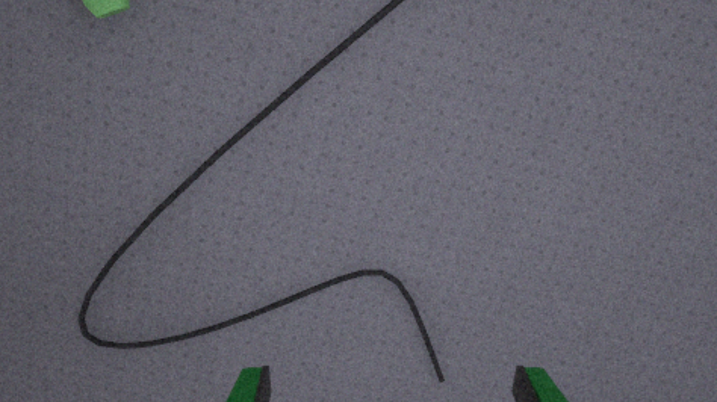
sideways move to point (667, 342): 20 cm to the right
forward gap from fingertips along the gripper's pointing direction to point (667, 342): 15 cm
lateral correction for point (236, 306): left
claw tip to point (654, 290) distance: 25 cm
